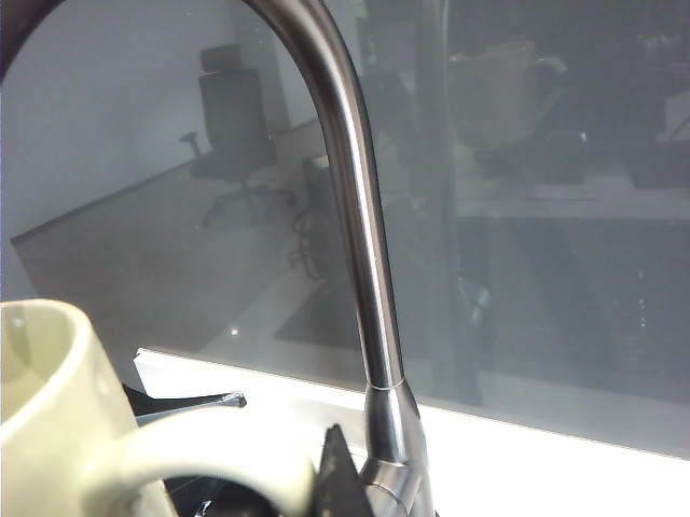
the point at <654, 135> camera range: 0.254 m
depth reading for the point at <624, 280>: 0.294 m
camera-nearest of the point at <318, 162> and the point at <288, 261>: the point at <318, 162>
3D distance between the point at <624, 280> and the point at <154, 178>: 0.361 m
